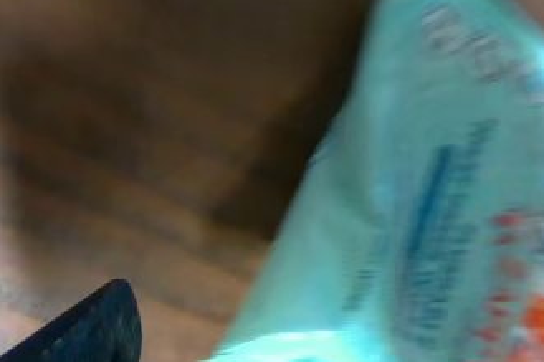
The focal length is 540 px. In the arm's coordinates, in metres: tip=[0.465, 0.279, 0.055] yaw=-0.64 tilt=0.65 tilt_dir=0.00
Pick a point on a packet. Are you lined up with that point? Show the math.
Packet: at (377, 323)
Going straight down, the gripper lands at: (274, 274)
Offset right in the image ≈ 0.020 m
Offset up in the image ≈ -0.011 m
Image right, in the arm's axes = (cos(yaw), sin(yaw)) = (cos(-0.64), sin(-0.64)) = (0.802, -0.597)
Image up, in the arm's axes = (-sin(yaw), cos(yaw)) = (0.597, 0.802)
Move = offset right × image right + offset up × image up = 0.020 × (0.802, -0.597) + (-0.011) × (0.597, 0.802) = (0.009, -0.021) m
Target = tip + move = (0.465, 0.279) + (0.009, -0.021) = (0.474, 0.258) m
Length of the move = √(0.009² + (-0.021)²) = 0.023 m
Lined up (within 0.02 m)? 0.023 ≥ 0.02, so no
